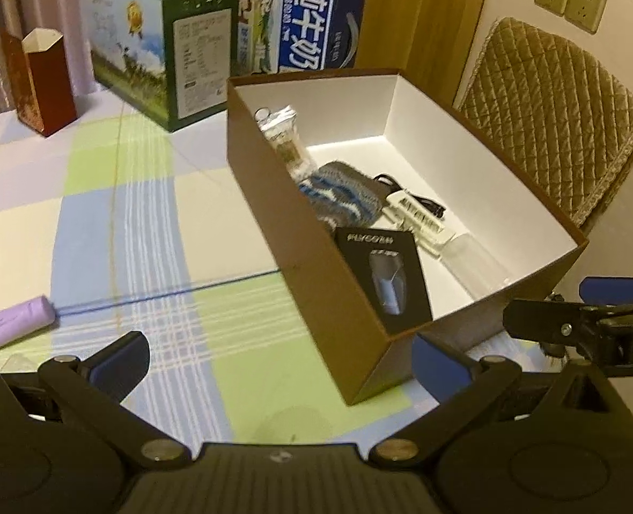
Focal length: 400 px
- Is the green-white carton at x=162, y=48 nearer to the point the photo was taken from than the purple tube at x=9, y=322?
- nope
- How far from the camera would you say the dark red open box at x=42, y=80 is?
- 42.8 cm
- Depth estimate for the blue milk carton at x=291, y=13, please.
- 52.2 cm
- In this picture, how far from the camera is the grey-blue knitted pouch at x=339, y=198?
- 43.9 cm
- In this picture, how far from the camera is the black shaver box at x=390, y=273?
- 35.5 cm
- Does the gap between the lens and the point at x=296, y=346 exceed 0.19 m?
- yep
